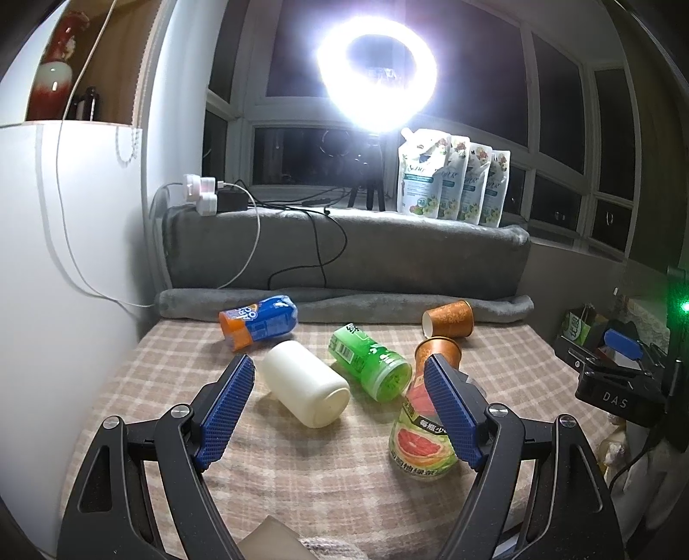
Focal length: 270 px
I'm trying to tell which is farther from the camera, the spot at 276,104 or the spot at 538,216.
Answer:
spot at 538,216
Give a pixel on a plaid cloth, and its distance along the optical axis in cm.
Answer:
172,366, 33.8 cm
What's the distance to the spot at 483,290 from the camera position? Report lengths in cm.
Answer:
55.9
